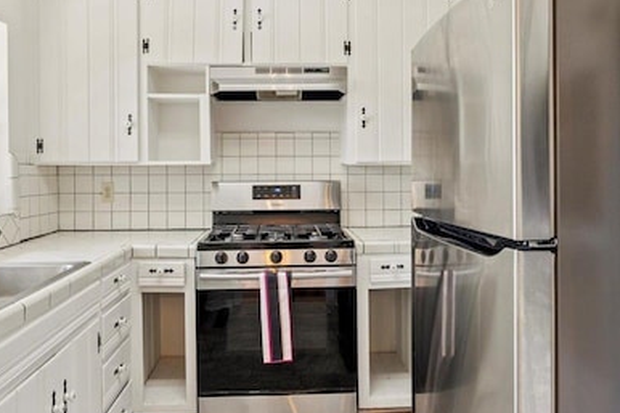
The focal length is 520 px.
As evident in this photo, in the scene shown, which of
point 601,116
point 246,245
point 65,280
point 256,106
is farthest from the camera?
point 256,106

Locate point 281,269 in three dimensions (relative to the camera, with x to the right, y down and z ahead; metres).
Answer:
(-0.14, 0.30, 2.57)

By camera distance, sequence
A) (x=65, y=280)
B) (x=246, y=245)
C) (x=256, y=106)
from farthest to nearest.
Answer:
1. (x=256, y=106)
2. (x=246, y=245)
3. (x=65, y=280)

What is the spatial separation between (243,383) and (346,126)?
1.48m

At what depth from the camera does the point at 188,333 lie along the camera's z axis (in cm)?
263

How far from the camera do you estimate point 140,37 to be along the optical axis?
2835 mm

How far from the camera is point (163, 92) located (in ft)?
10.1

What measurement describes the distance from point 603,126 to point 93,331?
1.93m

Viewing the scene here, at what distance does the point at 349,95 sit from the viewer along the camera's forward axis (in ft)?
9.53

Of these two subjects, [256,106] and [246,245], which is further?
[256,106]

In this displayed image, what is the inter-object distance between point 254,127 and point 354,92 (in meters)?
0.65

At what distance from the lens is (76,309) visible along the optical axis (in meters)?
1.93

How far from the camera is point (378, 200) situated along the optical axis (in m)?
3.22

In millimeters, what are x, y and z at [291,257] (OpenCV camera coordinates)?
(-90, 249, 2576)

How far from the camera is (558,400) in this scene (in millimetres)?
1096

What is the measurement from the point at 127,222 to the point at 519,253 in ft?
8.47

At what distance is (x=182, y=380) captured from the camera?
2902 millimetres

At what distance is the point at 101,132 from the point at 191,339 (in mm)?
1224

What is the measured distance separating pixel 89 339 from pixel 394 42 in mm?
2133

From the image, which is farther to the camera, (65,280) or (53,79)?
(53,79)

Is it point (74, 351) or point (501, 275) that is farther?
point (74, 351)

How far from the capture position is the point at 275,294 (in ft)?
8.34

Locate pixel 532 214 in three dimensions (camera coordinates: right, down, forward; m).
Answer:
(0.46, 0.02, 1.07)
